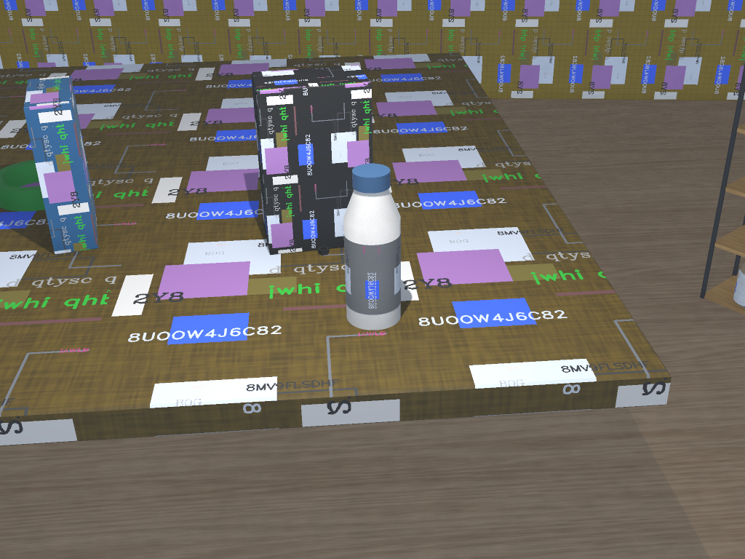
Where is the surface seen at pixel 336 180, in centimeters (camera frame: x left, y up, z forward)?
(3.4, 9.4, 82.6)

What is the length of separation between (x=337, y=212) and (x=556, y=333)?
24.9cm

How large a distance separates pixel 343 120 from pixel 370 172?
137 millimetres

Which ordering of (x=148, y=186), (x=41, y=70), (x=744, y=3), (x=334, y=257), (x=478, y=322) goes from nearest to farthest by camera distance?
(x=478, y=322) → (x=334, y=257) → (x=148, y=186) → (x=41, y=70) → (x=744, y=3)

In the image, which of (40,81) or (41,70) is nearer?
(40,81)

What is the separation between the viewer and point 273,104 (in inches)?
30.68

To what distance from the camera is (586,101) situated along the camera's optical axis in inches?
160.06

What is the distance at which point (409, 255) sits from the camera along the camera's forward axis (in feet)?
2.77

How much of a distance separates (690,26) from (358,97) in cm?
355.6

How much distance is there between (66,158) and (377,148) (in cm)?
41.4

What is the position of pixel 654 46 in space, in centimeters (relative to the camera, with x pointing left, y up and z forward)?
(-127.9, 105.5, 395.2)

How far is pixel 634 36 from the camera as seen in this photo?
12.913 feet

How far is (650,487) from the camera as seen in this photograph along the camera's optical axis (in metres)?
1.80

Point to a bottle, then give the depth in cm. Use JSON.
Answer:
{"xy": [372, 250], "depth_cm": 69.1}

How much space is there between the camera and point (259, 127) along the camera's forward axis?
790mm

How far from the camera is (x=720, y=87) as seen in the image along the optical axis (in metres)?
4.02

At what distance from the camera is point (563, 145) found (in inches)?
140.23

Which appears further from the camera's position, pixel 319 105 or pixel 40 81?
pixel 40 81
